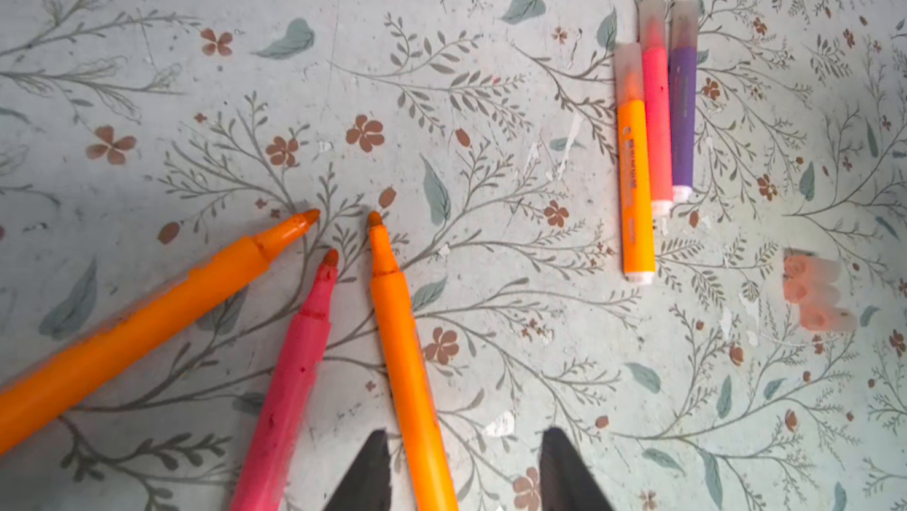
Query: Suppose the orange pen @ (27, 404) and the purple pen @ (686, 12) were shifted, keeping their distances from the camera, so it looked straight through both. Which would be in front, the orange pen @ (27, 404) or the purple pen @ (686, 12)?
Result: the orange pen
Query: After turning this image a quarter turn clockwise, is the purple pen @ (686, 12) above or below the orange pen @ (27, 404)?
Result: below
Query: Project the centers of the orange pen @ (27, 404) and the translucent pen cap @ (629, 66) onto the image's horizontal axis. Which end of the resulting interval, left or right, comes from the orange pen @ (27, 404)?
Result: left
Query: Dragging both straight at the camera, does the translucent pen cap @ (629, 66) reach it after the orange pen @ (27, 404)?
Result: yes
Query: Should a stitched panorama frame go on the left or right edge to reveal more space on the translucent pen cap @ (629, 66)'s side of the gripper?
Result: right
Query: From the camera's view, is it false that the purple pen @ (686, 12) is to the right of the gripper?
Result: no
